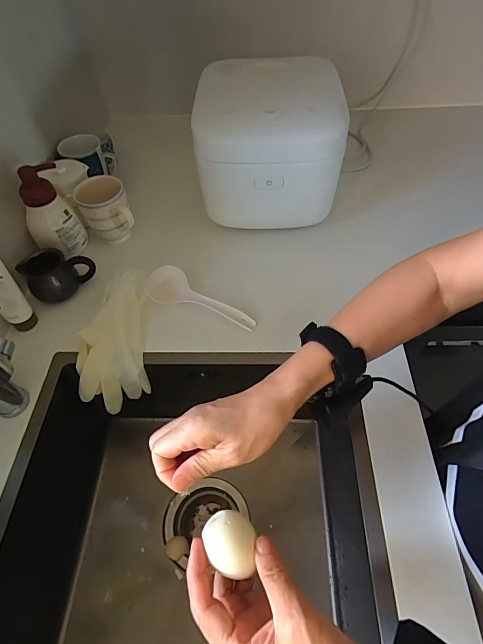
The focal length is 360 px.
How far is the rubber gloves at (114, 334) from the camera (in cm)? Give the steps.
Edges: (110, 283), (118, 413)
True size ≈ 20.3 cm
Apparent size = √((118 - 110)² + (413 - 283)²) = 130 px
Distance = focal length × true size / apparent size = 360 × 20.3 / 130 = 56.2 cm
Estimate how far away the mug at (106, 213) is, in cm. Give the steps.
Edges: (89, 177), (121, 243)
True size ≈ 12.9 cm
Apparent size = √((121 - 89)² + (243 - 177)²) = 73 px
Distance = focal length × true size / apparent size = 360 × 12.9 / 73 = 63.6 cm
